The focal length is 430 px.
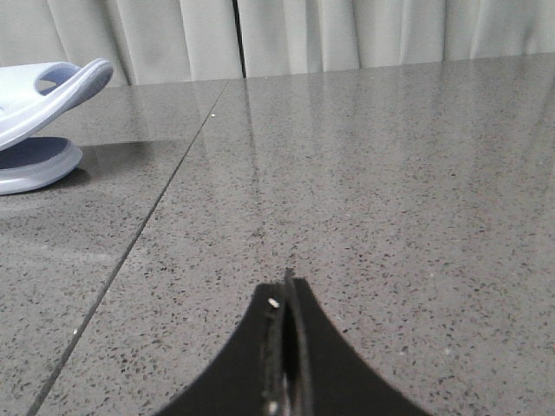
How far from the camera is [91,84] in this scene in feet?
1.22

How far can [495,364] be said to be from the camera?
0.608 feet

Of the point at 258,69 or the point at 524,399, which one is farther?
the point at 258,69

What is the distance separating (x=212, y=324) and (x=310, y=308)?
137mm

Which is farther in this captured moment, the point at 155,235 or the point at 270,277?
the point at 155,235

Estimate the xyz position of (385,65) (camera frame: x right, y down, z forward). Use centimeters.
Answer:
(18.2, -21.9, 70.8)

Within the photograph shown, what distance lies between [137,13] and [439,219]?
1.972 feet

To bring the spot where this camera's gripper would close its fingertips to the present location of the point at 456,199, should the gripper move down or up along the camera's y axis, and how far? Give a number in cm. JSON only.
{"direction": "up", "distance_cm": 3.1}

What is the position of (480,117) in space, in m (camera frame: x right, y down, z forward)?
(0.215, -0.084, 0.450)

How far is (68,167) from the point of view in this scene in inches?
15.52

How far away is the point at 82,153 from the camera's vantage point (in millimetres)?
460

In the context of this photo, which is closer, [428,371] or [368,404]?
[368,404]

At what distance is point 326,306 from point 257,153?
0.22 metres

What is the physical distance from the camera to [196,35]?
693 millimetres

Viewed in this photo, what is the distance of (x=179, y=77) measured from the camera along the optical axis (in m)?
0.73

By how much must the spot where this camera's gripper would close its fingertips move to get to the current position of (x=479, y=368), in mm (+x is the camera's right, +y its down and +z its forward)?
(84, 41, 68)

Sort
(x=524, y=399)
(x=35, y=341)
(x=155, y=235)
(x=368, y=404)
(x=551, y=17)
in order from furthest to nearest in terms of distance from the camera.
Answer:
(x=551, y=17) > (x=155, y=235) > (x=35, y=341) > (x=524, y=399) > (x=368, y=404)

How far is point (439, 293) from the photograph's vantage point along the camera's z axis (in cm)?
22.6

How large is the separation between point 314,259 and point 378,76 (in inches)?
18.43

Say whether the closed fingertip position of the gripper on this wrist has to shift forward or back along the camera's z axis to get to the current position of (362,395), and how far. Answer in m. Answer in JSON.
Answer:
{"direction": "back", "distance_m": 0.052}

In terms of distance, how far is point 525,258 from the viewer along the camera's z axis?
0.24 meters

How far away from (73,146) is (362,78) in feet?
1.39

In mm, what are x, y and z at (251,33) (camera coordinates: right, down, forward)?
(-38, -264, 686)

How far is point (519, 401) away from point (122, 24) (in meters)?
0.72

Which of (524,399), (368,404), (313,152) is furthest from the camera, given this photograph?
(313,152)

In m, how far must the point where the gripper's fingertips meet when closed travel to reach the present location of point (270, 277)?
0.13

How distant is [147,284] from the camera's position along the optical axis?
0.831 ft
